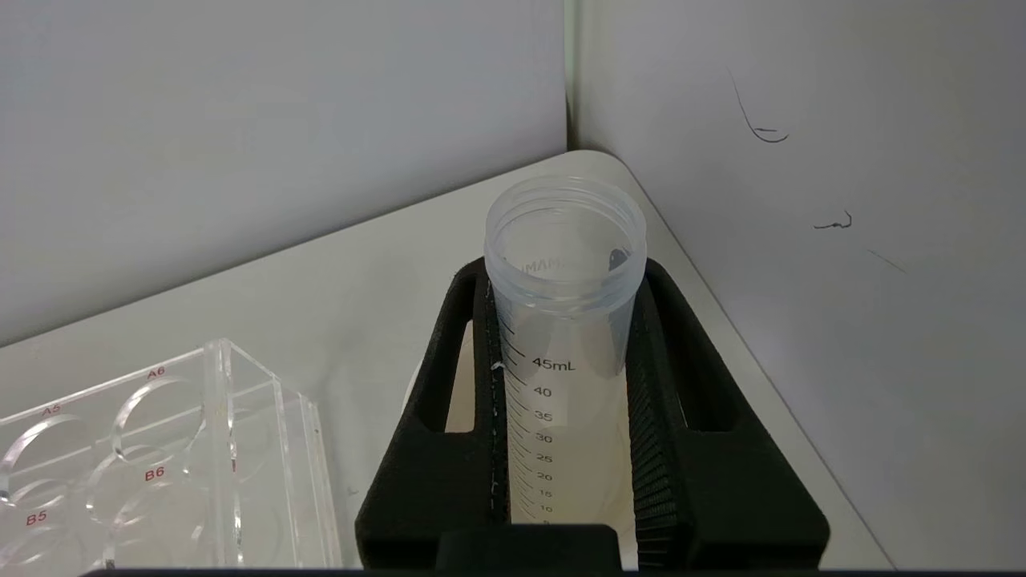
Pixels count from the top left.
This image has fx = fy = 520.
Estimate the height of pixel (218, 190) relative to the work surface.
about 4.2cm
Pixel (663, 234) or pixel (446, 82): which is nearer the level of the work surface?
pixel (663, 234)
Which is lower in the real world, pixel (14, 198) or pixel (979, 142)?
pixel (14, 198)
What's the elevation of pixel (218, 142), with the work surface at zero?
about 6.9cm
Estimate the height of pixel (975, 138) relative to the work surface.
about 14.1cm
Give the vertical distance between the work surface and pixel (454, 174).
about 0.0cm
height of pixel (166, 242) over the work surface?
about 2.2cm
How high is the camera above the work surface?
about 22.8cm
